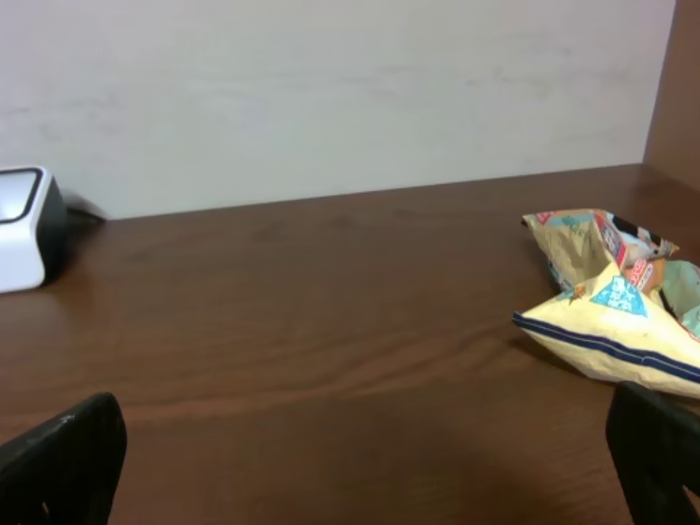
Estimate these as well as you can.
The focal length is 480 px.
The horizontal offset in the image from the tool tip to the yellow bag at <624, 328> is 157mm to the right.
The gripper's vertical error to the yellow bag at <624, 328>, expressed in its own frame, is 81mm down.
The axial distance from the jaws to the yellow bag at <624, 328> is 166mm.
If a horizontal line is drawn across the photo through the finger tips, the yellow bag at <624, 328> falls above it.
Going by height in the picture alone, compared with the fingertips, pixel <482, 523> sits lower.
